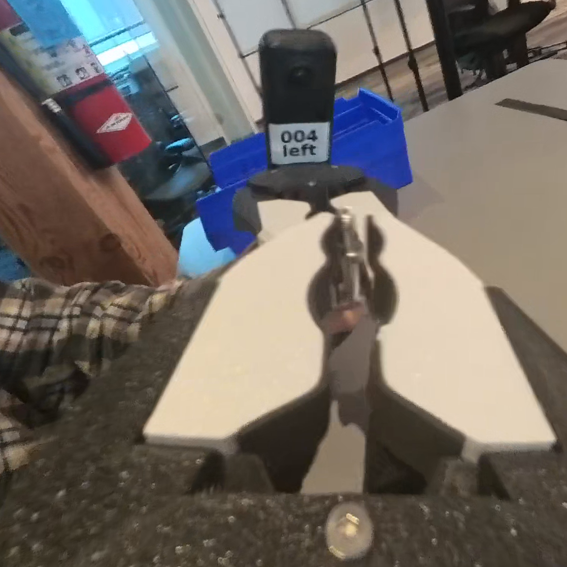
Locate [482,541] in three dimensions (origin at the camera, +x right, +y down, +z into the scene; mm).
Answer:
(24, 30, 48)

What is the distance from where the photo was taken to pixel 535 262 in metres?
0.323

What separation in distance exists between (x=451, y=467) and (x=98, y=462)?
5.1 cm

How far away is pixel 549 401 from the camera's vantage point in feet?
0.212

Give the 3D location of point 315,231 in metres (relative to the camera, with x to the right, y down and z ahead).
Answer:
(0.010, -0.015, 0.113)

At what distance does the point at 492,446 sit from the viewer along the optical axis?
61 millimetres

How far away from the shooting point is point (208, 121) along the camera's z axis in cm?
457.7

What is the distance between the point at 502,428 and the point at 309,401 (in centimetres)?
3.2

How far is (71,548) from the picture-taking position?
59mm

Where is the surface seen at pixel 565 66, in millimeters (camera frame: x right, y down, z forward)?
(493, -382, 611)

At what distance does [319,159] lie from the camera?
276mm

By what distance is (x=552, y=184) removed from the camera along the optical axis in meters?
0.391

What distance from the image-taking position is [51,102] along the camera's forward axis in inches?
27.48

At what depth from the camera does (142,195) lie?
8.159ft
